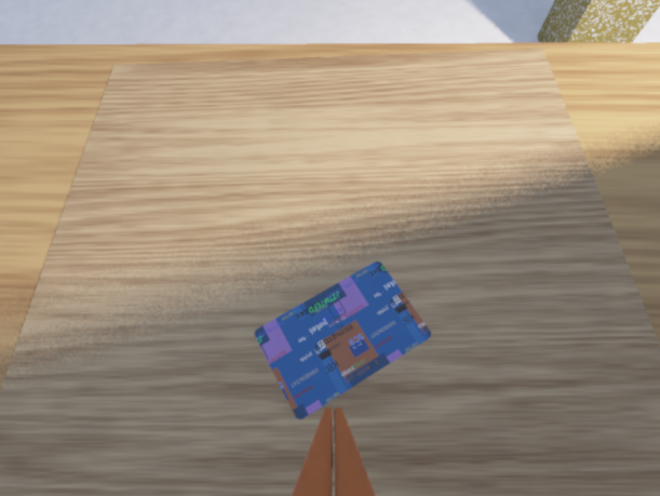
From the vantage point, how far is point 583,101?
0.28m

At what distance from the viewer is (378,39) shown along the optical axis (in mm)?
1608

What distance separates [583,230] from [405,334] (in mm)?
133

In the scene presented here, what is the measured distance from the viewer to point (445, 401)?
194 mm

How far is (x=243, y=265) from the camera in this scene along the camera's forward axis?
0.755 ft

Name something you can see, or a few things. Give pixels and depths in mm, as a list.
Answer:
- card [340, 338]: 208 mm

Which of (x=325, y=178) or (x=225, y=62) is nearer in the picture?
(x=325, y=178)

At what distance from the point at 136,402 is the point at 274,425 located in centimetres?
7.5

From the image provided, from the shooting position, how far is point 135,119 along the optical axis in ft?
0.94

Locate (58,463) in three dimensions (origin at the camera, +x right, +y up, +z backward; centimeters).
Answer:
(-13.6, -10.8, -18.6)

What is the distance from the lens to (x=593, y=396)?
193 millimetres

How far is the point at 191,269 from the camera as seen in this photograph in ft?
0.75

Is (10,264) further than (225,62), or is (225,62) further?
(225,62)

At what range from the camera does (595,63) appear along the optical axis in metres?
0.30

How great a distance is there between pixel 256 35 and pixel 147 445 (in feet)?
5.93

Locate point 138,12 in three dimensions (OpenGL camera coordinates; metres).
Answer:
(-0.903, 1.110, -1.742)

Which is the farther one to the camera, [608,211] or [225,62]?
[225,62]

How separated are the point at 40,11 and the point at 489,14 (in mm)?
2106
